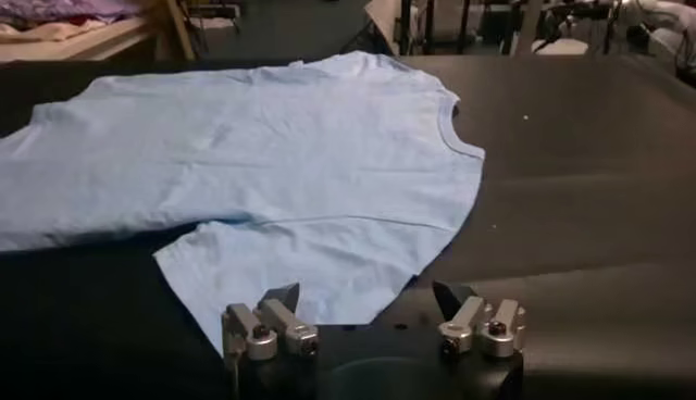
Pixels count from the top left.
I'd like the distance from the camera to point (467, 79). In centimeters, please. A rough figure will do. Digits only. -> 52
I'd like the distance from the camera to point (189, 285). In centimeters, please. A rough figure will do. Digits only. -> 24
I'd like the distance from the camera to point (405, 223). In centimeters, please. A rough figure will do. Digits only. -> 29
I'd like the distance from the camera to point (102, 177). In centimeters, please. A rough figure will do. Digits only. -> 34
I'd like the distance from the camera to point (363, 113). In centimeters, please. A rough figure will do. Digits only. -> 42
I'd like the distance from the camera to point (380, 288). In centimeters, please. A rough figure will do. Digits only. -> 24
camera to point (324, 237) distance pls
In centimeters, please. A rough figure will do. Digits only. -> 27
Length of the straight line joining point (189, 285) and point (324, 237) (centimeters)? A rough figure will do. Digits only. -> 10
